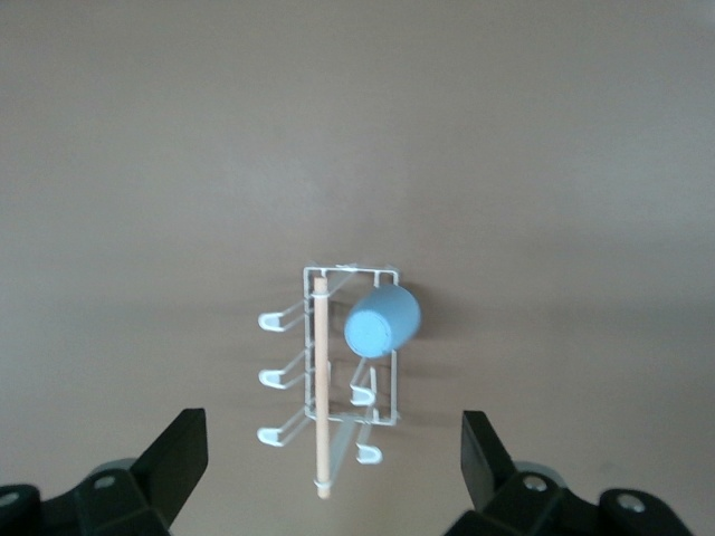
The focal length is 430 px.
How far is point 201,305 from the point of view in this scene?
670mm

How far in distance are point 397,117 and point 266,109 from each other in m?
0.185

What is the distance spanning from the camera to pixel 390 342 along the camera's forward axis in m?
0.456

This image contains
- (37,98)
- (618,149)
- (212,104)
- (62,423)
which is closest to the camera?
(618,149)

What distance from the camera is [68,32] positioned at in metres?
0.642

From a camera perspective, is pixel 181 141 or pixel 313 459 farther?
pixel 313 459

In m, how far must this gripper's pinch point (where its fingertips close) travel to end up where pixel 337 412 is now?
0.514

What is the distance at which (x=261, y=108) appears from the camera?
0.609 meters

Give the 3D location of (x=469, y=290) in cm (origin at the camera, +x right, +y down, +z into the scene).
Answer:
(14.9, 2.5, 59.6)

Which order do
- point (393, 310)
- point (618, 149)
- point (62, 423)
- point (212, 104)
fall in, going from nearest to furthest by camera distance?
point (393, 310) < point (618, 149) < point (212, 104) < point (62, 423)

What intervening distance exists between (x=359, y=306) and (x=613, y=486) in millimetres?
460

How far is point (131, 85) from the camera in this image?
2.091 ft

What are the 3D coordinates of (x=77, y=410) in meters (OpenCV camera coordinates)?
(-0.490, 0.238, 0.741)

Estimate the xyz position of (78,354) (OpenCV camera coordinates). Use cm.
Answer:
(-47.6, 13.8, 72.3)

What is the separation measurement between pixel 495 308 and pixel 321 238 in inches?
10.32

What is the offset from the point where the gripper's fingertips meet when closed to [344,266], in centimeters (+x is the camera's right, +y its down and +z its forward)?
(-1.3, -7.1, 45.5)

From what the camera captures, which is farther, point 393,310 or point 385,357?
point 385,357

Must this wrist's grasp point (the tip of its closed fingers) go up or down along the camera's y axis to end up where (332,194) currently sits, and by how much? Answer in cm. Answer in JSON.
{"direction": "up", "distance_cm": 17.2}

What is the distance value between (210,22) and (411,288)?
46.9cm

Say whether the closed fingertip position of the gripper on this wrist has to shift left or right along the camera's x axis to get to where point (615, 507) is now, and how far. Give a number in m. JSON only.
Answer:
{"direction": "right", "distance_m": 0.067}

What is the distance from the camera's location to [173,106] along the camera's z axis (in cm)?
63.1

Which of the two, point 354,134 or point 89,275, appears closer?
point 354,134

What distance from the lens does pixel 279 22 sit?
58.8cm

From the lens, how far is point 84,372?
28.60 inches

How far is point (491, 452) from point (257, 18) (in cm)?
64.4

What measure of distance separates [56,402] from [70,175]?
0.392 metres

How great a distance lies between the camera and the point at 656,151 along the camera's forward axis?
20.88 inches
